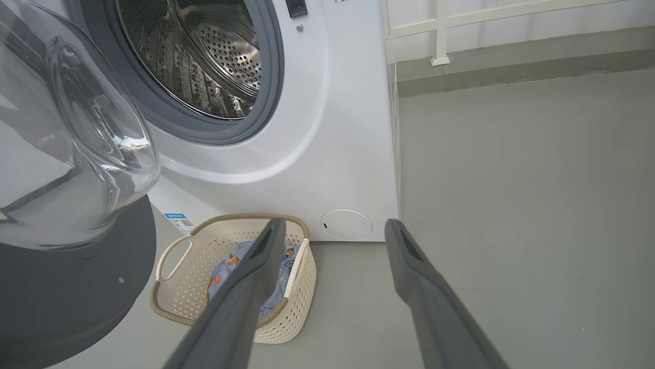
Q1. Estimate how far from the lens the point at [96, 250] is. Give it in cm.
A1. 24.7

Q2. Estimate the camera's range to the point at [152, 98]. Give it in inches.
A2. 15.7

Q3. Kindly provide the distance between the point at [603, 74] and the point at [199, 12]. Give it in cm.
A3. 119.7

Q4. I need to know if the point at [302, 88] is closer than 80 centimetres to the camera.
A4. yes

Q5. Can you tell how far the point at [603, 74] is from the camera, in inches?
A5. 29.9

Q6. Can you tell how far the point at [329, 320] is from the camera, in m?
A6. 0.440

